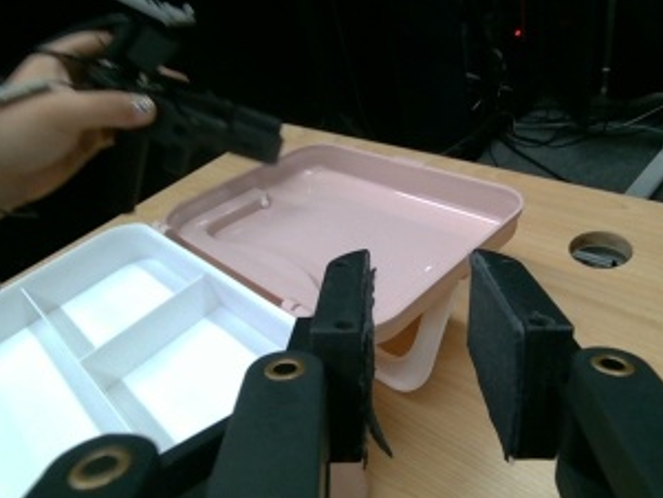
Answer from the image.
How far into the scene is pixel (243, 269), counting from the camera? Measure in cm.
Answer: 30.6 cm
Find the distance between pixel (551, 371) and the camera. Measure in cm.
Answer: 7.0 cm
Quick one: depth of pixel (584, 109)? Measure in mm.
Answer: 1627 mm
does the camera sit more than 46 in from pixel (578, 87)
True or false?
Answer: true
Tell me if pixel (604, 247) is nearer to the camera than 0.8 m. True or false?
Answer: true
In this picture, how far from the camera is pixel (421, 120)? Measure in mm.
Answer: 1785 mm
